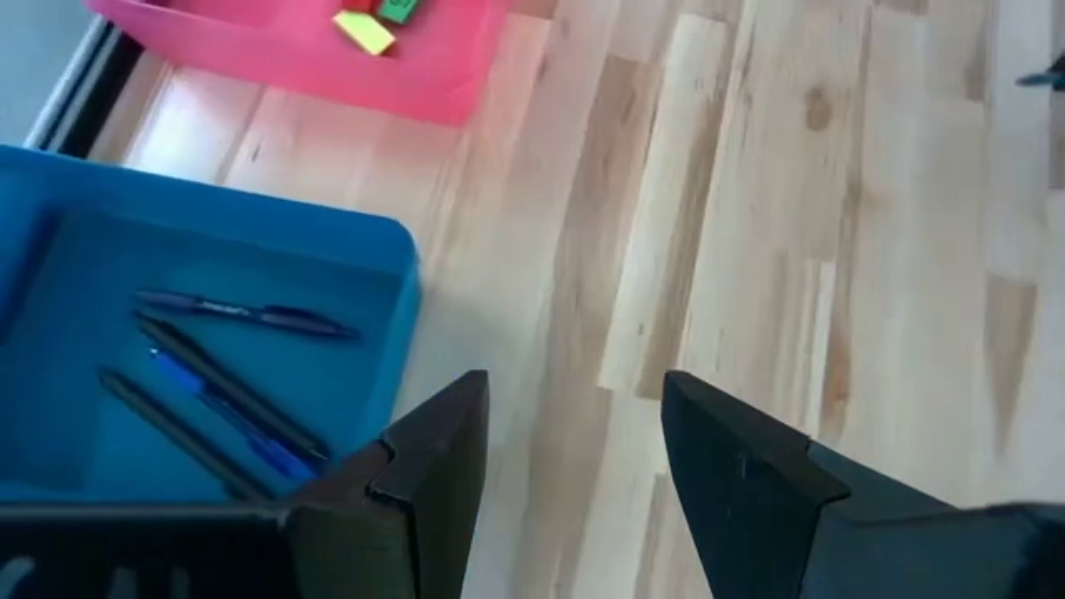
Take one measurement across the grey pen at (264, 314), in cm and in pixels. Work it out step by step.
Physical span: about 13.8 cm
Edges: (137, 292), (355, 330)
Span in the image = sqrt((355 - 137)^2 + (330 - 292)^2) = 221 px
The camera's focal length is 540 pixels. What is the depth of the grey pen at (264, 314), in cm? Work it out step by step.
Depth = focal length * physical span / span in the image = 540 * 13.8 / 221 = 33.7 cm
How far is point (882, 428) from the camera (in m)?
0.32
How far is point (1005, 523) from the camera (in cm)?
3.9
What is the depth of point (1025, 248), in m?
0.35
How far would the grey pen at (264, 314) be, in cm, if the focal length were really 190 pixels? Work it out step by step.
Depth = focal length * physical span / span in the image = 190 * 13.8 / 221 = 11.9 cm
